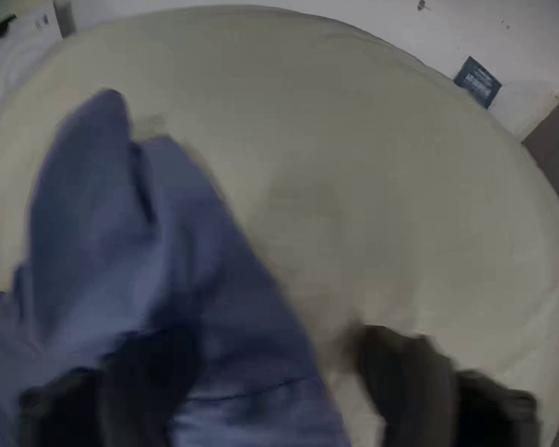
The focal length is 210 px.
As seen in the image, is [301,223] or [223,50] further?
[223,50]

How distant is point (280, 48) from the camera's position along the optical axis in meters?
0.220

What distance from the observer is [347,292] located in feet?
0.339

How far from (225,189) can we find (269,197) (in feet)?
0.083

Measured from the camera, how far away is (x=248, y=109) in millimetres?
150

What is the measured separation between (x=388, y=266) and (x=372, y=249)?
0.046ft

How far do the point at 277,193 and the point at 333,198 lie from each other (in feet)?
0.113

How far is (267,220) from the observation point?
0.114 m

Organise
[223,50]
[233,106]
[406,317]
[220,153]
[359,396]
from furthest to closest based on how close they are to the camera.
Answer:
1. [223,50]
2. [233,106]
3. [220,153]
4. [406,317]
5. [359,396]

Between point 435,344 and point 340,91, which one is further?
point 340,91

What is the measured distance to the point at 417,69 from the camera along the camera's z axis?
31.6cm

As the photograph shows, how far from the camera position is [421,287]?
10.9 centimetres

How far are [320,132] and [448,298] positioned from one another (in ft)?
0.496

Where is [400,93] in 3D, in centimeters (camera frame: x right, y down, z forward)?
(15.8, -17.4, 21.6)

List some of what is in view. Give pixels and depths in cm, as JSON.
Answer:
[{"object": "shirt", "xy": [118, 236], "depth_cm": 9.3}]

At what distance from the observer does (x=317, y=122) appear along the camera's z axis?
0.154 meters

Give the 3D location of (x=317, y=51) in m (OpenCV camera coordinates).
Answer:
(0.053, -0.245, 0.234)

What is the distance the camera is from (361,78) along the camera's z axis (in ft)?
0.690
